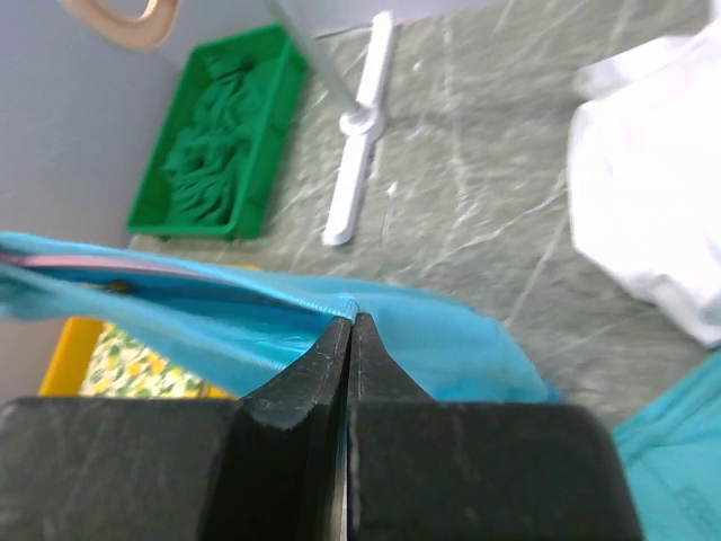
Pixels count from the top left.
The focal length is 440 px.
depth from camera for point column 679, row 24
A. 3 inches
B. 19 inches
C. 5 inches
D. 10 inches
B.
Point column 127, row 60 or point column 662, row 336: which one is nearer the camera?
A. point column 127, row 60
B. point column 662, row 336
B.
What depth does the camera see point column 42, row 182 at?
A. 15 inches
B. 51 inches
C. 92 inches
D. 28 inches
D.
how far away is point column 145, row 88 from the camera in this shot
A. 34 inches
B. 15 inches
A.
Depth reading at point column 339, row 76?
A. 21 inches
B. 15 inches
A.
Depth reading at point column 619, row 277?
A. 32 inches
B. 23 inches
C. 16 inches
C.
